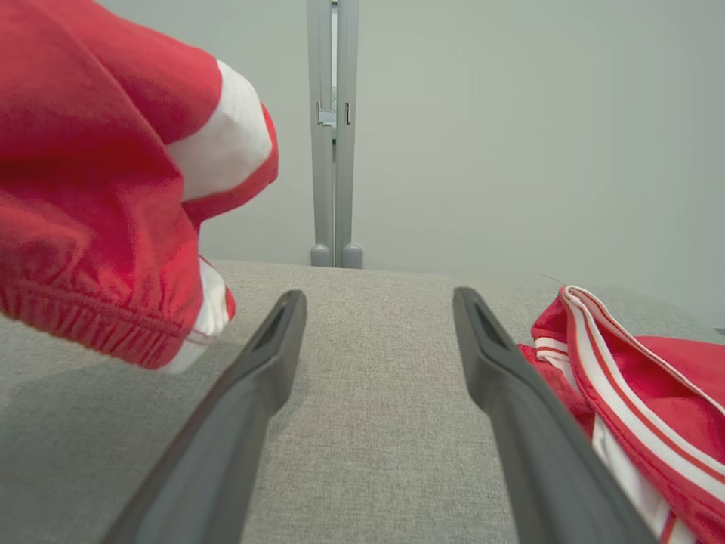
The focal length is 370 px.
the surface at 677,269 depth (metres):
0.749
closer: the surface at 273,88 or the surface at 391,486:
surface at 391,486
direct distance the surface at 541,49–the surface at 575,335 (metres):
0.514
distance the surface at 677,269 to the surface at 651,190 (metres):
0.211
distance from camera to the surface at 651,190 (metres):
0.660
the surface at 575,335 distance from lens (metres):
0.231
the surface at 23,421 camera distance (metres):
0.212
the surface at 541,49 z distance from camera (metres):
0.550
